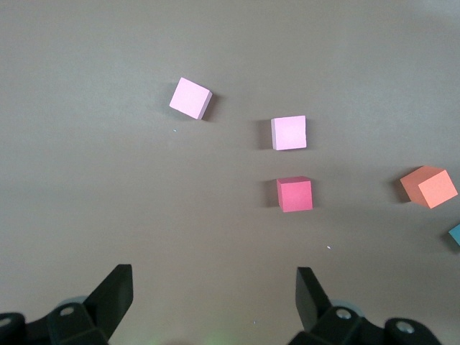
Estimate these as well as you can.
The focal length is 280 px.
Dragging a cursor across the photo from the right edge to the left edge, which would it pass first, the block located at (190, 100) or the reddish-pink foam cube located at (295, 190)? The reddish-pink foam cube.
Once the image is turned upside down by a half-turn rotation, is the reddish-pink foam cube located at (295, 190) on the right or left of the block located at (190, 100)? Left.
